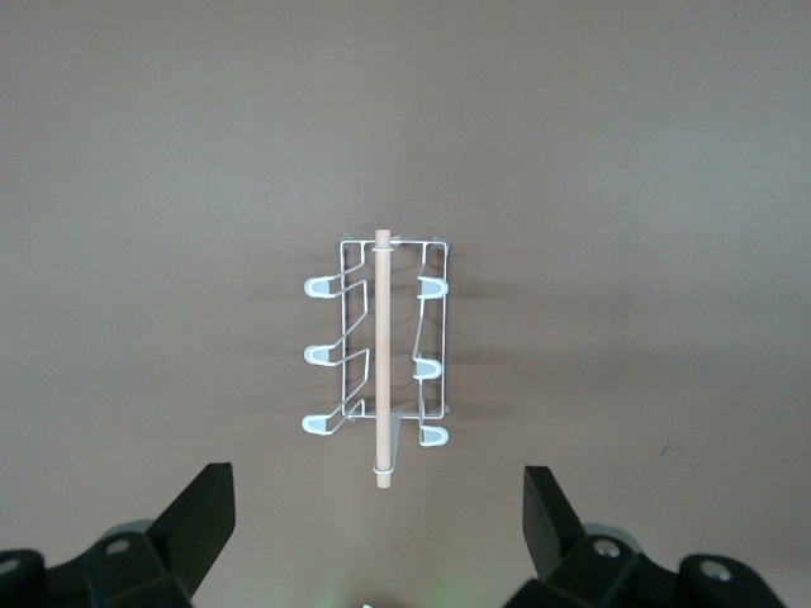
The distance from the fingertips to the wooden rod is 12.0 in.
